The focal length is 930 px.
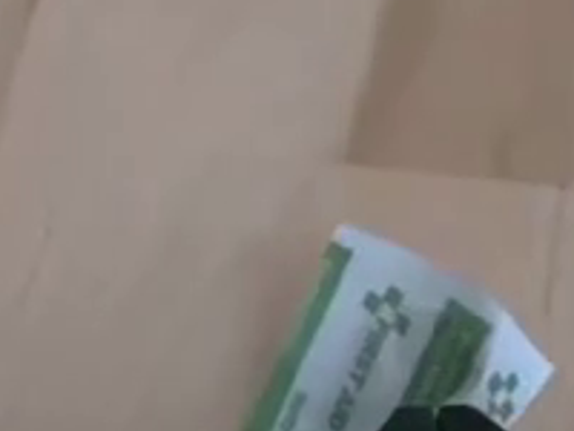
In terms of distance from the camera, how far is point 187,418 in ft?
0.37

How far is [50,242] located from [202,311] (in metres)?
0.02

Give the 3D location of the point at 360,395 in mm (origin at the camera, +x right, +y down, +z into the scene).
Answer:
(9, 21, 107)

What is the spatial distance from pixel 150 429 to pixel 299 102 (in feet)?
0.15

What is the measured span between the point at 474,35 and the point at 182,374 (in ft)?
0.19

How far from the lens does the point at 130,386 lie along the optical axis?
114 millimetres

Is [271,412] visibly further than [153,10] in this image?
No

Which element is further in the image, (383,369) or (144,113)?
(144,113)

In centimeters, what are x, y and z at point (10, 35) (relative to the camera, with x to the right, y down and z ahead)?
(-3.9, -2.5, 13.6)

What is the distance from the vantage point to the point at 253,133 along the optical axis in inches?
4.92

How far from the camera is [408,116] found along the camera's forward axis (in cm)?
12.3

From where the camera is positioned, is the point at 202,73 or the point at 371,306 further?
the point at 202,73

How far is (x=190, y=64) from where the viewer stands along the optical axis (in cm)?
13.0

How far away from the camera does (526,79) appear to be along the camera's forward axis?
0.401 feet

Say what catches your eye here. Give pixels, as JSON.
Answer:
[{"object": "white-and-green packet", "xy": [348, 423]}]

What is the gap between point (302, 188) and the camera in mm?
121

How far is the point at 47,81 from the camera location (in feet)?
0.43

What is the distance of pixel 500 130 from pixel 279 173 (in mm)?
29
